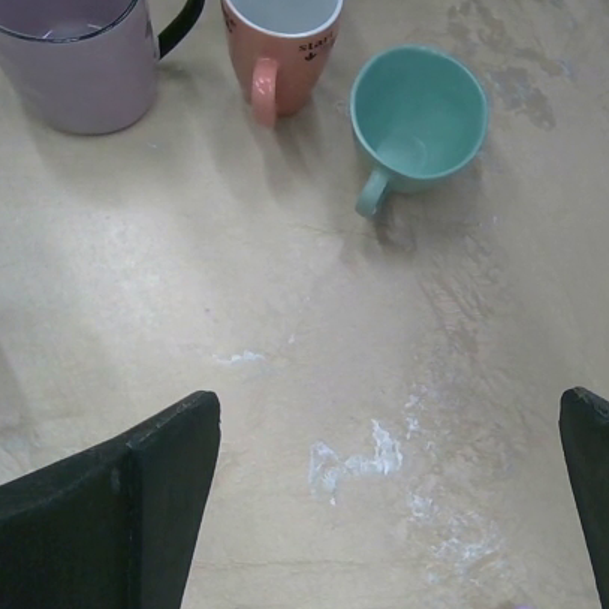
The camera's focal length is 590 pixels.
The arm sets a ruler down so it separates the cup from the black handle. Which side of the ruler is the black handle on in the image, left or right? left
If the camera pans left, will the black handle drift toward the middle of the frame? yes
